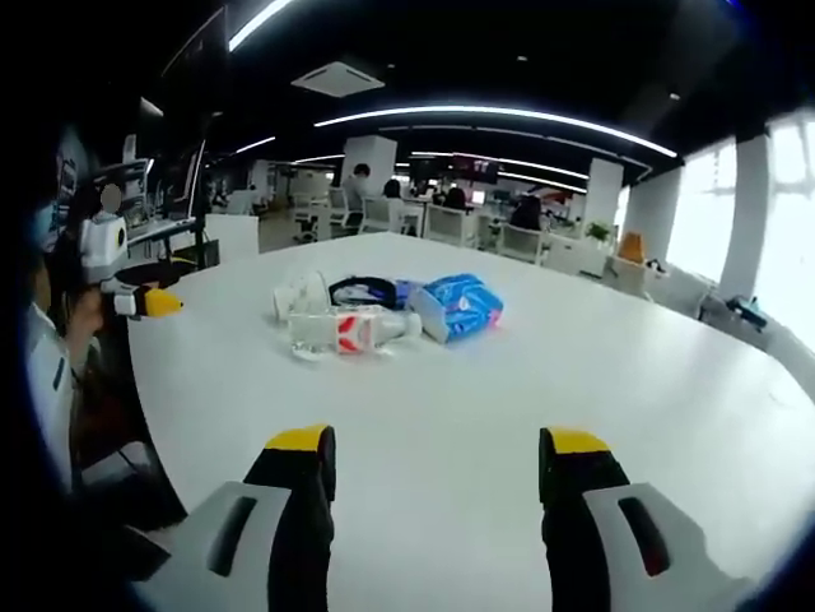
Prompt: Could you estimate how far the blue tissue pack located at column 456, row 306 is from the camera in metres? Roughly is fine. Leave out the unit.
Response: 0.42

Prompt: Set the gripper width for the bottle located at column 338, row 330: how wide is it in metres? Roughly is fine. Leave out the unit.
Response: 0.06

Prompt: How far are the bottle located at column 338, row 330 and the blue tissue pack located at column 456, row 306 from each other in metres? Roughly is fine. Leave out the unit.
Response: 0.19

